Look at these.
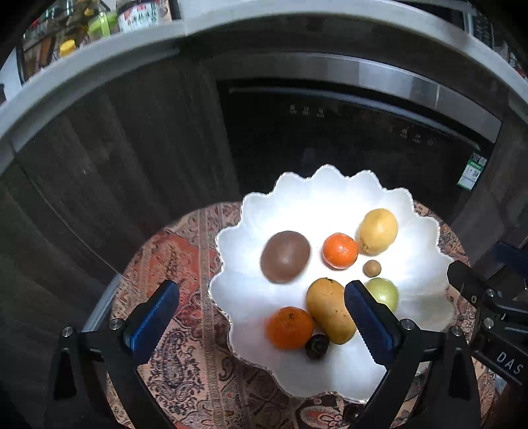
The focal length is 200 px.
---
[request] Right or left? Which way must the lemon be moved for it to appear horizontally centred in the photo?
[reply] left
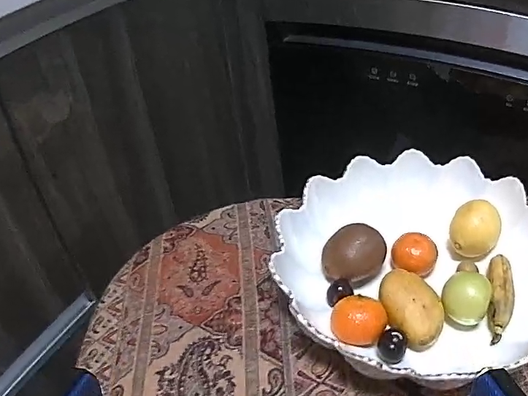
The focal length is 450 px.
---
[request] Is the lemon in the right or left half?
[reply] right
